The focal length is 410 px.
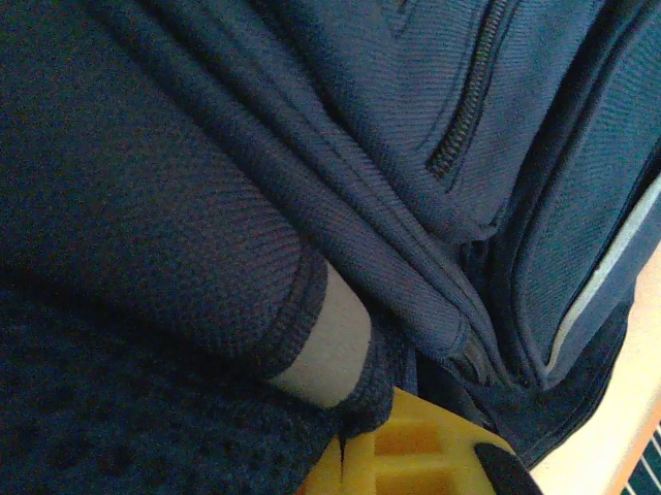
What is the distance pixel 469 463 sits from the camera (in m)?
0.058

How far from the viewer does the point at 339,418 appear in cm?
6.9

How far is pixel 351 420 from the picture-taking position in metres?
0.068

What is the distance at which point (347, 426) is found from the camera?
67 mm

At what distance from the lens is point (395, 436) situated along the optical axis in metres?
0.072

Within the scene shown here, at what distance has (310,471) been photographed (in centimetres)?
5.7

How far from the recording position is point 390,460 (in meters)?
0.059
